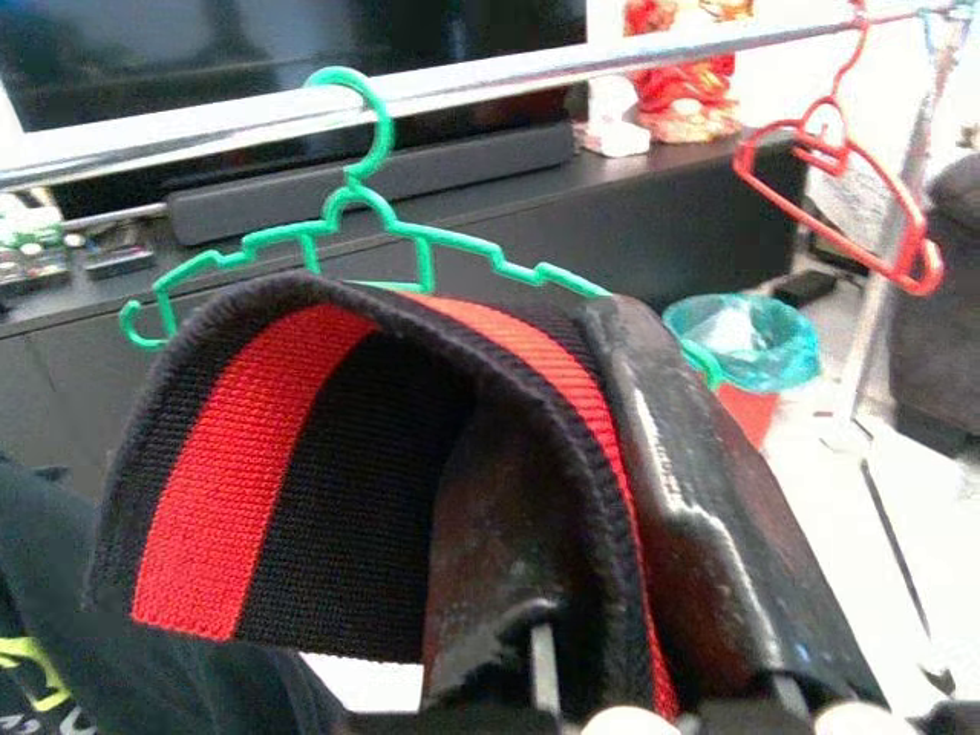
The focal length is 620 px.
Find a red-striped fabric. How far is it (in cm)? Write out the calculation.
Position in the image: (216, 506)
Opposite edges: (188, 440), (281, 483)
Size in the image = √((281 − 188)² + (483 − 440)²) = 102 px
Physical size ≈ 1.3 cm
Depth = focal length × physical size ÷ size in the image = 620 × 1.3 ÷ 102 = 7.9 cm
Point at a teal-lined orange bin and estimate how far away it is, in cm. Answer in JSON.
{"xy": [777, 356], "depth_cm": 108.3}
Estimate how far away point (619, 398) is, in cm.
6.6
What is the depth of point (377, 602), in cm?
8.7
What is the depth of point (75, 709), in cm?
26.8
